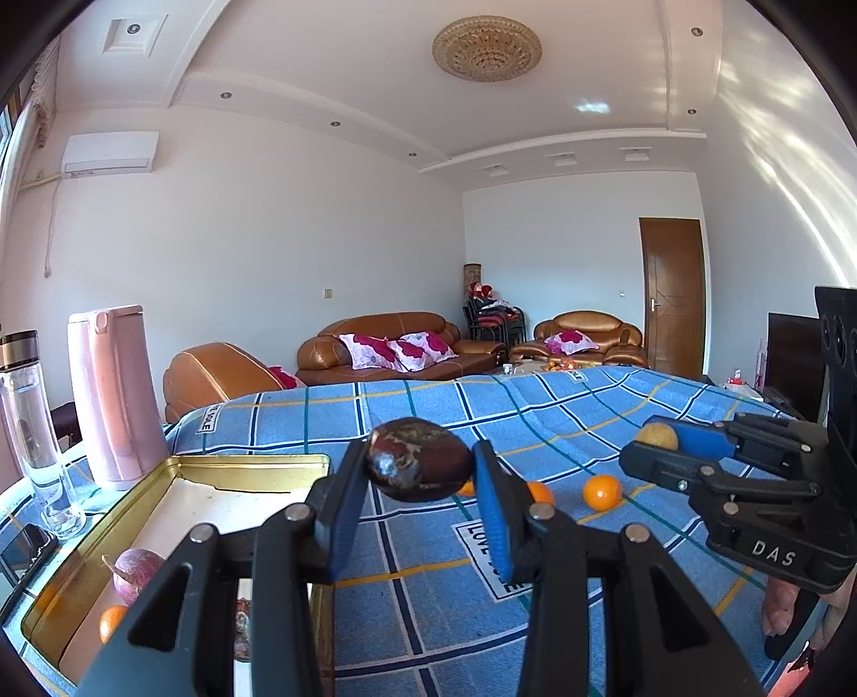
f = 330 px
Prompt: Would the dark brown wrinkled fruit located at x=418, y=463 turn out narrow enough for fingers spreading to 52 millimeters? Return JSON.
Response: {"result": true}

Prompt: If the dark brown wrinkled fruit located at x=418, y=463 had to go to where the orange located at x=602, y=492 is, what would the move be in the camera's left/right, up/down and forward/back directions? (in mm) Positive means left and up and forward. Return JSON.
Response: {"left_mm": -167, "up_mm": -83, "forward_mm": 144}

